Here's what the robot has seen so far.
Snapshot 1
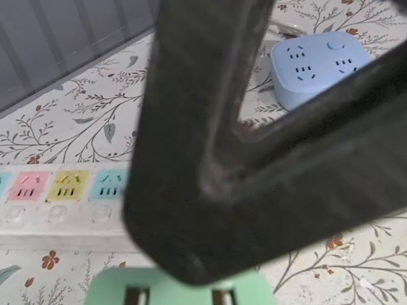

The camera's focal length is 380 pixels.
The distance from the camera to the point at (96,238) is 31 centimetres.
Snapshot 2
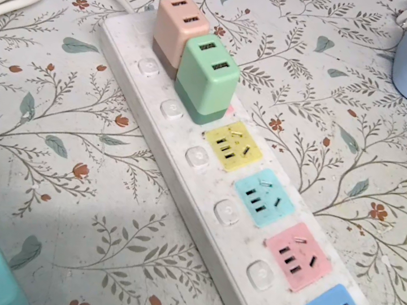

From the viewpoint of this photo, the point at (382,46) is 45 centimetres away.
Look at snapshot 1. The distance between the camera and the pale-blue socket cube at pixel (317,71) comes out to 41 centimetres.
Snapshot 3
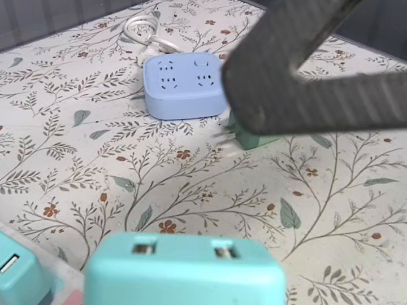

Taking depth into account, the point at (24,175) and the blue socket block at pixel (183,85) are 19 centimetres apart.
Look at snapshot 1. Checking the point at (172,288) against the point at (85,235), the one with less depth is the point at (172,288).
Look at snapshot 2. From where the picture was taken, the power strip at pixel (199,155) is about 27 centimetres away.
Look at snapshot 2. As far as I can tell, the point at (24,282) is 23 centimetres from the camera.
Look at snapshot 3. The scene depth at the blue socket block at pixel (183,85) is 43 centimetres.
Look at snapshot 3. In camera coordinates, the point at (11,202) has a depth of 34 centimetres.
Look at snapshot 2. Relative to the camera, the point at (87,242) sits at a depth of 25 centimetres.
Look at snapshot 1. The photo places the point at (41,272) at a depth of 33 centimetres.
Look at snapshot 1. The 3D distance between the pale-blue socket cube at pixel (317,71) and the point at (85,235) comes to 28 centimetres.
